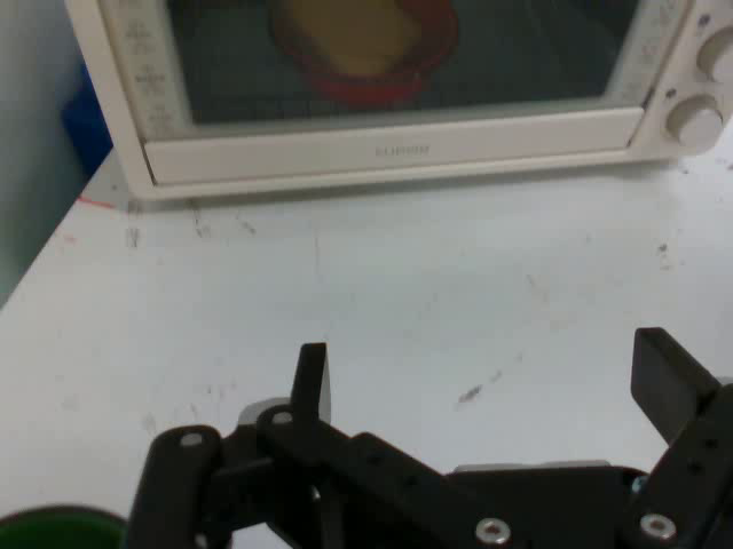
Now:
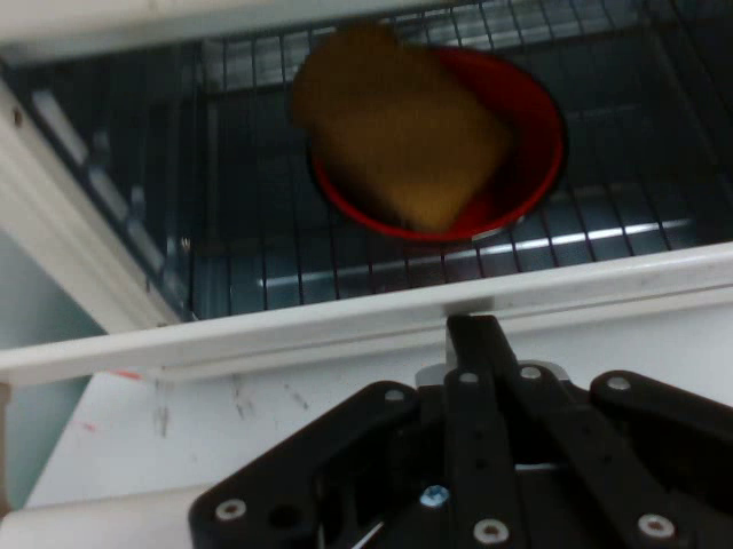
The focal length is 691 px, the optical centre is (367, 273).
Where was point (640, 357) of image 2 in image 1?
[504, 208]
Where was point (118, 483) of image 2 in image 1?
[96, 275]
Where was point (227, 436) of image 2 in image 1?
[188, 247]
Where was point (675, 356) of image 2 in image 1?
[528, 208]
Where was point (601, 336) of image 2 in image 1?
[478, 195]
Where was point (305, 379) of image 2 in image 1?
[252, 213]
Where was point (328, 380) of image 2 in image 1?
[270, 214]
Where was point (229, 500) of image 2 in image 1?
on the gripper
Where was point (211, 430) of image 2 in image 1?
[174, 243]
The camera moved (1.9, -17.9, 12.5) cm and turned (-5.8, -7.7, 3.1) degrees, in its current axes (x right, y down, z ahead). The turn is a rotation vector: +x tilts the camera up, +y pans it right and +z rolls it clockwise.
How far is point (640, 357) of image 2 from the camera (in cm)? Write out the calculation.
In image 1: (504, 208)
Lens distortion: small
With the camera's turn undone = (504, 208) rotated by (5.8, 7.7, -3.1) degrees = (601, 122)
Disparity in y = 122 − 357 = -235 px
Pixels from centre = 122 − 273 = -151 px
Depth = (focal length × move down − pixels from centre × move ahead) / disparity = (691 × (-17.9) − (-151) × 12.5) / (-235) = (-12368.9 − (-1887.5)) / (-235) = -10481.4 / (-235) = 44.6 cm
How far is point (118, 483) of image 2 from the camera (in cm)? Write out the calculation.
In image 1: (96, 275)
Lens distortion: small
With the camera's turn undone = (96, 275) rotated by (5.8, 7.7, -3.1) degrees = (196, 218)
Disparity in y = 218 − 483 = -265 px
Pixels from centre = 218 − 273 = -55 px
Depth = (focal length × move down − pixels from centre × move ahead) / disparity = (691 × (-17.9) − (-55) × 12.5) / (-265) = (-12368.9 − (-687.5)) / (-265) = -11681.4 / (-265) = 44.1 cm
